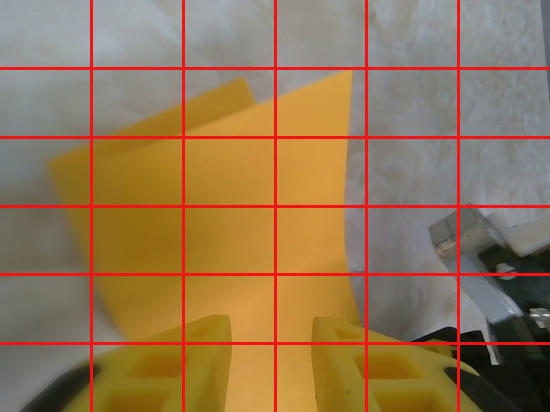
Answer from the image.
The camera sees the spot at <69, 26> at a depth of 10.6 centimeters.
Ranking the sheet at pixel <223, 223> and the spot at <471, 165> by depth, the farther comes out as the spot at <471, 165>.
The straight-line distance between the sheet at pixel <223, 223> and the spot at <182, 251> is 2.0 centimeters.
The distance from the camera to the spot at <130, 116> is 11.7 centimeters.
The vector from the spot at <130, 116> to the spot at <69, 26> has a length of 3.2 centimeters.
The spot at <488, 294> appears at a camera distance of 13.6 centimeters.
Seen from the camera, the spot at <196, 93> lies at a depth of 13.2 centimeters.
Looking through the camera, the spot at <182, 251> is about 12.8 centimeters away.
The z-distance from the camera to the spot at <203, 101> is 13.4 centimeters.
